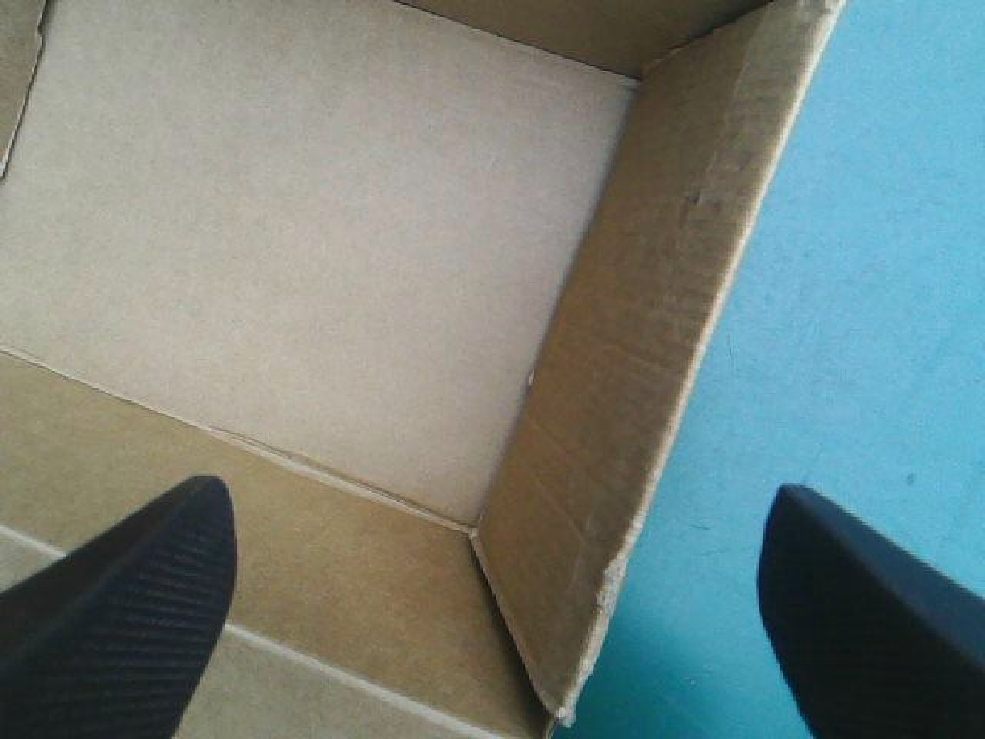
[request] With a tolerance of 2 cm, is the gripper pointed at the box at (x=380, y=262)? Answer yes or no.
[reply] No
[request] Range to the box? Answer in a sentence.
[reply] It's roughly 28.2 cm from the lens.
